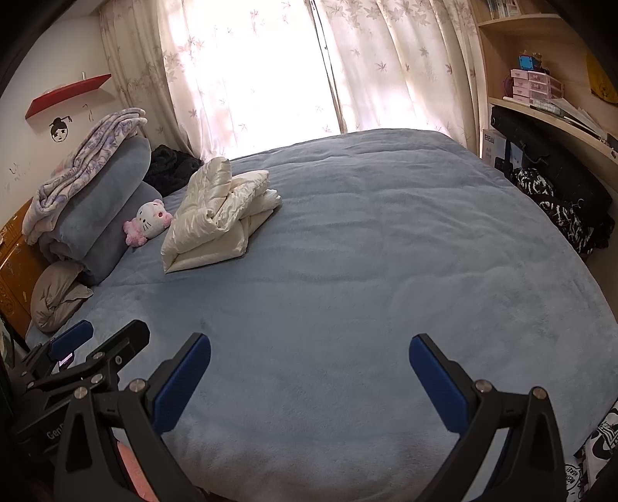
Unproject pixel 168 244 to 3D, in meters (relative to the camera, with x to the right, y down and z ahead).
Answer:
(-0.351, -0.055, 0.510)

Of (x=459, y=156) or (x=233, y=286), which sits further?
(x=459, y=156)

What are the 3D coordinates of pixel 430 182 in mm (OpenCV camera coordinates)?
(360, -253, 618)

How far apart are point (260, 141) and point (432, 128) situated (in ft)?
3.604

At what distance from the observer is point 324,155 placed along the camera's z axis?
0.987 metres

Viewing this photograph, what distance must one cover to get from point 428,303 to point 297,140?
55.08 inches

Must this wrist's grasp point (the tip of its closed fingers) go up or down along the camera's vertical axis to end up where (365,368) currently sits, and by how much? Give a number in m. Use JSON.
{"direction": "down", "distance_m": 0.093}

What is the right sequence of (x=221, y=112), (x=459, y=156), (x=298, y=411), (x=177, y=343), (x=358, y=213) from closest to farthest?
(x=298, y=411) → (x=177, y=343) → (x=358, y=213) → (x=459, y=156) → (x=221, y=112)

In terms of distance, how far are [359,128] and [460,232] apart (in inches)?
46.06

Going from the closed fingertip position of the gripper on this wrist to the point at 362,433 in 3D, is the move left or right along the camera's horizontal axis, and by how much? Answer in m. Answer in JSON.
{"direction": "right", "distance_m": 0.058}

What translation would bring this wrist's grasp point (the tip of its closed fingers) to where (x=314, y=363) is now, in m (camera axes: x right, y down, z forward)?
(0.004, 0.094, 0.171)

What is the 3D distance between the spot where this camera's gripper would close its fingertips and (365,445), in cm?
19.2

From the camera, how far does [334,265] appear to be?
1.415 feet

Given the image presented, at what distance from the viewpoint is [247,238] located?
551 mm

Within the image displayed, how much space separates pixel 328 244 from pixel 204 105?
1.433 metres

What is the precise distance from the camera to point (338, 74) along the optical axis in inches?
41.01

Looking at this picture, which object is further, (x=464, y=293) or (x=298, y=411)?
(x=464, y=293)

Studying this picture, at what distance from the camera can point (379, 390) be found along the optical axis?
0.819ft

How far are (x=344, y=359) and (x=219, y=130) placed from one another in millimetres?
1595

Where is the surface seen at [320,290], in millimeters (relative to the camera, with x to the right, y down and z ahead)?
(17, 40, 391)

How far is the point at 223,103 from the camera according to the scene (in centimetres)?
118.8

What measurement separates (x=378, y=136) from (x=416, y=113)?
385mm

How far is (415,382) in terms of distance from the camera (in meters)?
0.243

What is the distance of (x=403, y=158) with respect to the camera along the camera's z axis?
0.790 meters

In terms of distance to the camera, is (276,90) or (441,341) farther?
(276,90)

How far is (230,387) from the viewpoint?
0.298 meters

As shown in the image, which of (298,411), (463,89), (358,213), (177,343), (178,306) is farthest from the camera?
(463,89)
